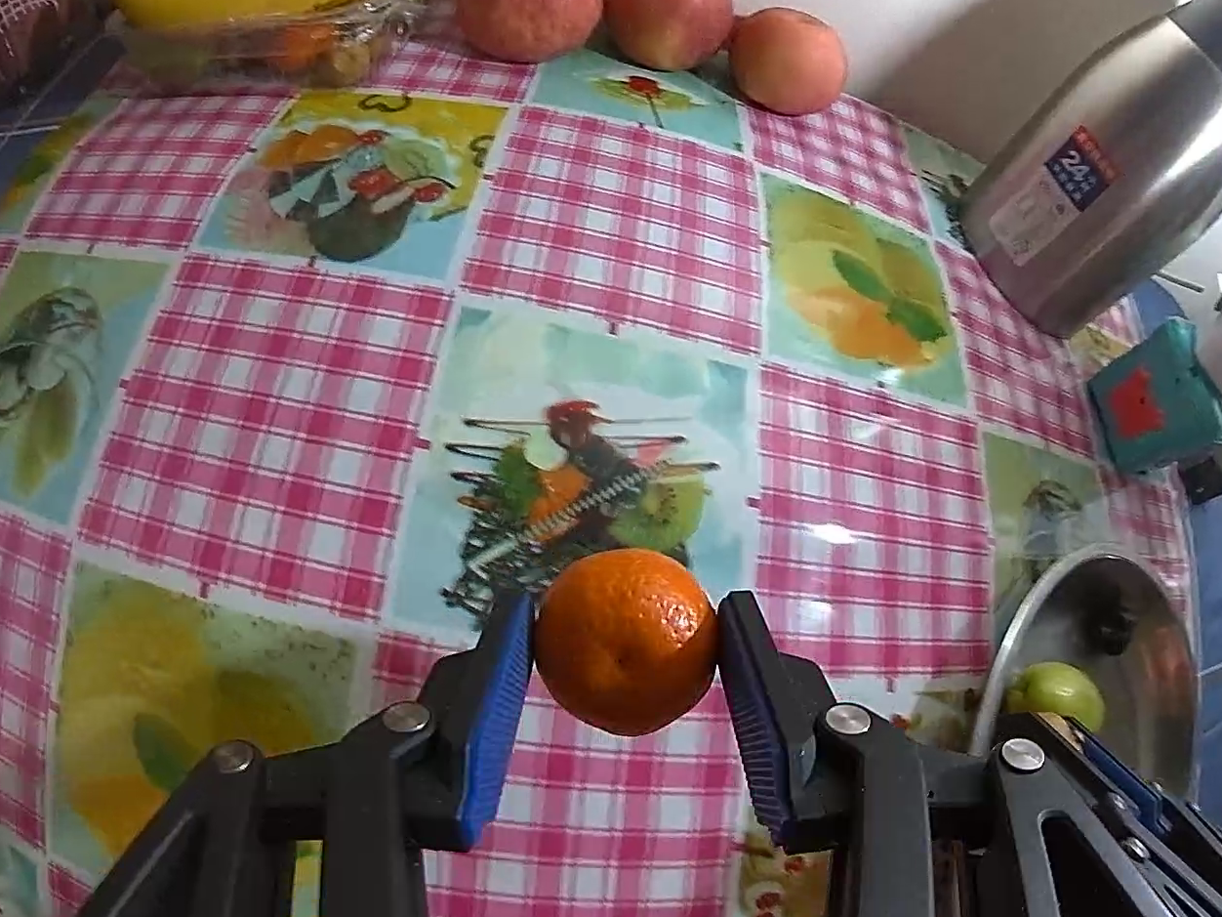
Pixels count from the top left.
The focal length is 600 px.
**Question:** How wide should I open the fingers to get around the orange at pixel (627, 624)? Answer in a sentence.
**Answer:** That'd be about 36 mm.

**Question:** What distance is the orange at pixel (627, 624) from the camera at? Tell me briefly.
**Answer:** Close to 106 mm.

